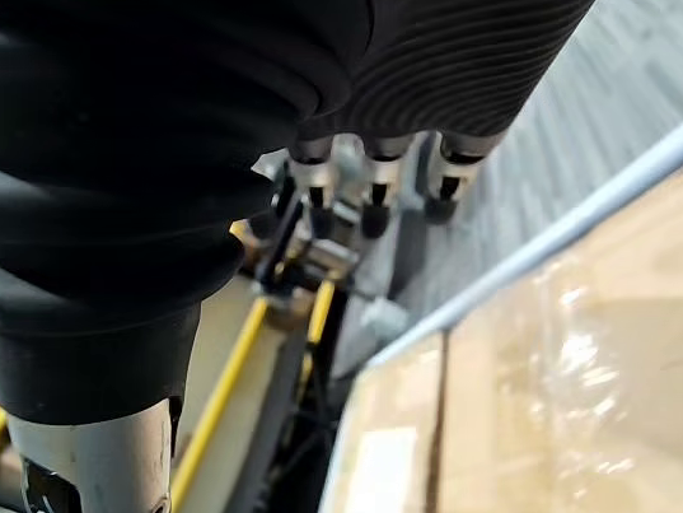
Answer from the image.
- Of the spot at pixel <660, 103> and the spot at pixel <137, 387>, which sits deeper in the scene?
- the spot at pixel <660, 103>
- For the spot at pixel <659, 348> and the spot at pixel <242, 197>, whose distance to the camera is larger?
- the spot at pixel <659, 348>
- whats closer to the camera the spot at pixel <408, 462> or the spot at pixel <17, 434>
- the spot at pixel <17, 434>
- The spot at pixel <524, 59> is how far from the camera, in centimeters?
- ~7.6 centimetres
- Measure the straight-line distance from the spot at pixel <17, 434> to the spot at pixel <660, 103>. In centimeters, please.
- ~119.2 centimetres
